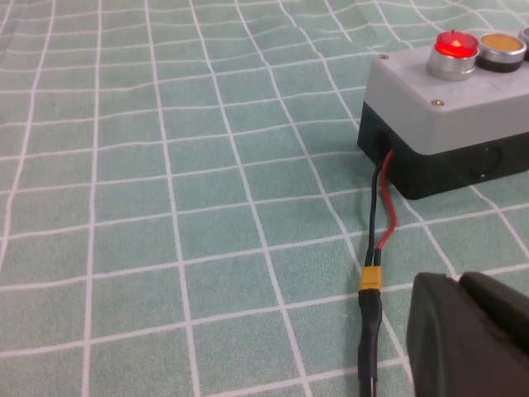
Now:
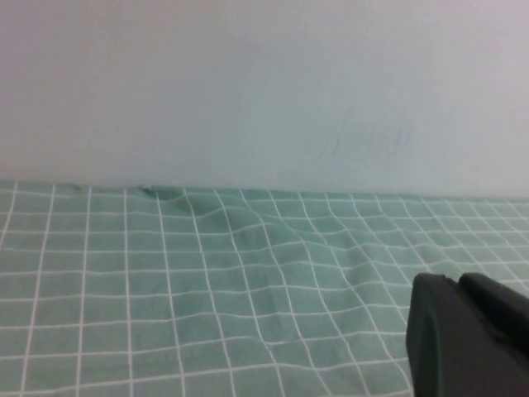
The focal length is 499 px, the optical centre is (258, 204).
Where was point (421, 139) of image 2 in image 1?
out of view
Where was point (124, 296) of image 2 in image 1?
[193, 21]
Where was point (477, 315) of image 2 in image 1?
on the gripper
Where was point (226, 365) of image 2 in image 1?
[316, 58]
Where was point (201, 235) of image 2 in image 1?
out of view
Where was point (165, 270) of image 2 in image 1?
[234, 2]
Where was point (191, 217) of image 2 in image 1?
out of view
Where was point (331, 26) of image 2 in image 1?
out of view
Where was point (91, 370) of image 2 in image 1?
[168, 70]
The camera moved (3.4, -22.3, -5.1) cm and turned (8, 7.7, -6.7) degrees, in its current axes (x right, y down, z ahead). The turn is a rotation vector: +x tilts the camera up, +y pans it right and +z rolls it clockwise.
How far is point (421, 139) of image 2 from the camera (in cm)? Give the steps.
Same point in image 1: out of view, so can't triangulate
Depth ~ 80.9 cm
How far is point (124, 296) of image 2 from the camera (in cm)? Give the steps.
Same point in image 1: (193, 21)
Lens distortion: small
Corrected for the turn = (193, 21) rotated by (-8, -7.7, 6.7) degrees = (145, 83)
Shift in y = 83 - 296 = -213 px
Pixels from centre = 83 - 204 = -121 px
Depth = (focal length * move down - pixels from centre * move ahead) / shift = (499 * (-22.3) - (-121) * (-5.1)) / (-213) = (-11127.7 - 617.1) / (-213) = -11744.8 / (-213) = 55.1 cm
